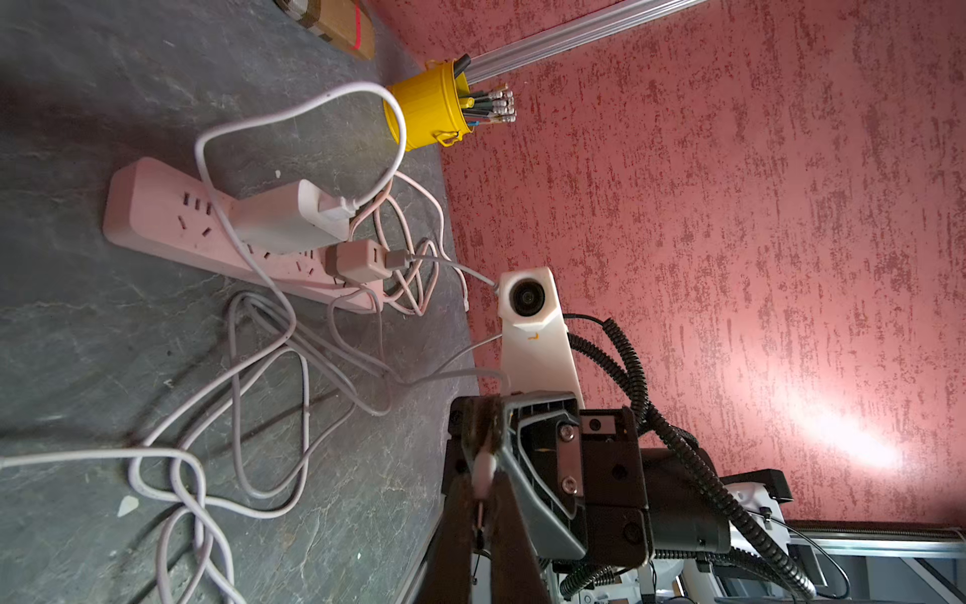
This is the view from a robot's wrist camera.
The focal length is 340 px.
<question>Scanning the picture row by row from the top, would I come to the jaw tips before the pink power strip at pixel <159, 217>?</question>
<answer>No.</answer>
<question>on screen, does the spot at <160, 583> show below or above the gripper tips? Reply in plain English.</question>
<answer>The spot at <160, 583> appears below the gripper tips in the frame.</answer>
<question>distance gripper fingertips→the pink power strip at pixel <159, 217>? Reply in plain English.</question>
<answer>The Euclidean distance from the gripper fingertips to the pink power strip at pixel <159, 217> is 8.5 inches.</answer>
